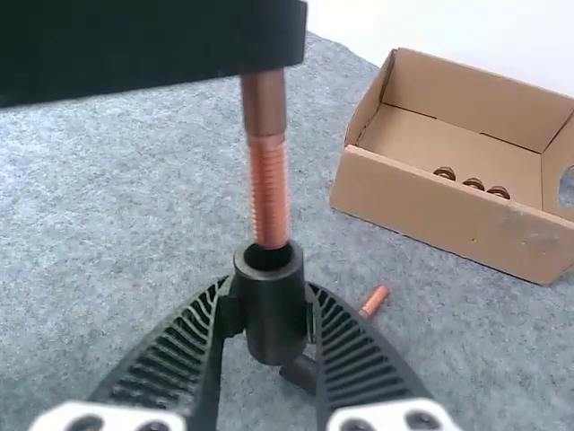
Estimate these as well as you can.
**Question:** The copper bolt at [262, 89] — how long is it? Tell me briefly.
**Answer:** Around 4.2 cm long.

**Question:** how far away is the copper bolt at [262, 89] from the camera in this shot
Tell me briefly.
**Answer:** Close to 9.1 cm.

